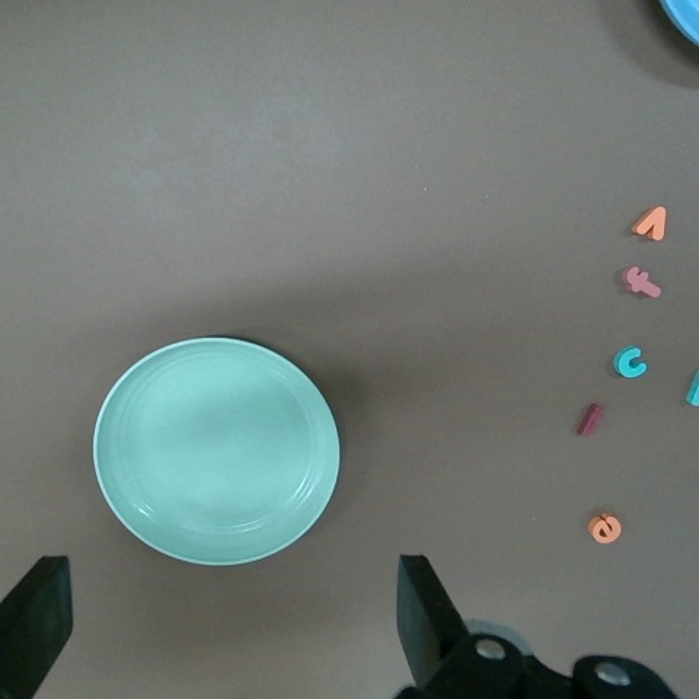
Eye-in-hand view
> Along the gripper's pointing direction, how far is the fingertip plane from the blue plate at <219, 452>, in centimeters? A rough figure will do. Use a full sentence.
In the gripper's forward direction, the gap from the tips to the blue plate at <219, 452> measures 31 centimeters.
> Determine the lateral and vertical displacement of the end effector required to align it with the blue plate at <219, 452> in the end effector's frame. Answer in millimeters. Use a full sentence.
To line the gripper up with the blue plate at <219, 452> in its own frame, it should move 34 millimeters left and 46 millimeters down.
